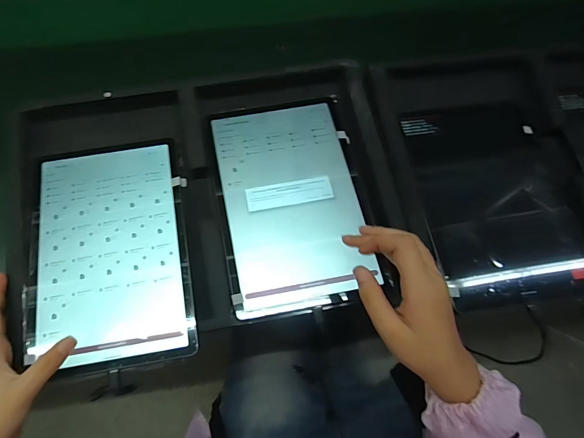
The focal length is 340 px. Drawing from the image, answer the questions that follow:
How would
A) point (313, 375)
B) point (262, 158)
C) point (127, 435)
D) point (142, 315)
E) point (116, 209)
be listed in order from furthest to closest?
point (127, 435), point (313, 375), point (262, 158), point (116, 209), point (142, 315)

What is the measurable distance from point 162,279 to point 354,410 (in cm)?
37.2

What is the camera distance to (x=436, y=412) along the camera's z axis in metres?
0.314

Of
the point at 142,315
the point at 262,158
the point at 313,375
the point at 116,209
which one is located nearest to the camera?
the point at 142,315

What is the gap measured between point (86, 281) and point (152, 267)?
0.069m

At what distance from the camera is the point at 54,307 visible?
1.042ft

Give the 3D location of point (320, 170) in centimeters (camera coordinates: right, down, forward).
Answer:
(3.1, -5.6, 41.2)

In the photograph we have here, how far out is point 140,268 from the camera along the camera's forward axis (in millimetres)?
343

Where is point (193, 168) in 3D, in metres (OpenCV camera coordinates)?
(-0.115, -0.058, 0.391)

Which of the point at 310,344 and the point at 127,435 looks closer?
the point at 310,344

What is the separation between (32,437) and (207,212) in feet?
3.511

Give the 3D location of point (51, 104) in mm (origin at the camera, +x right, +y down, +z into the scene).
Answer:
(-295, -139, 397)

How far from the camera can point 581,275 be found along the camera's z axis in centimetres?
40.3

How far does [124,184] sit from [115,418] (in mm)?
930

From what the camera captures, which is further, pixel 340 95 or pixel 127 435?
pixel 127 435

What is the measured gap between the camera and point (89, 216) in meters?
0.361

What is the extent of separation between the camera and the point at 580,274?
40.3cm

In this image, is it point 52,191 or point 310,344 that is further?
point 310,344

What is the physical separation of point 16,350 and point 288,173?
334mm

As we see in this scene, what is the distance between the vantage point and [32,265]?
335mm

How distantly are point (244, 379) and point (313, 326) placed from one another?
145mm

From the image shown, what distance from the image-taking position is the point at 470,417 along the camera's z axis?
294 mm

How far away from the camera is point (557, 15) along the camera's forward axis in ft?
3.397
